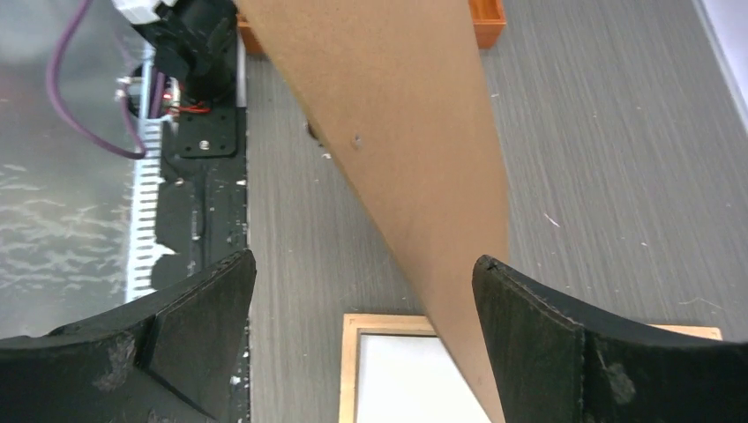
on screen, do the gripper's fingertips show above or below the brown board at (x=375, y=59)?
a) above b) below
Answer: b
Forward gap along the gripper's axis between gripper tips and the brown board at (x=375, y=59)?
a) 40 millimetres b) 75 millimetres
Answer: a
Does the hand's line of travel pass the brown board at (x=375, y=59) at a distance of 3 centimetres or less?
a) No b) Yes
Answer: a
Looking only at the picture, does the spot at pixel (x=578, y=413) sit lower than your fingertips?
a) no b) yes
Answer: b
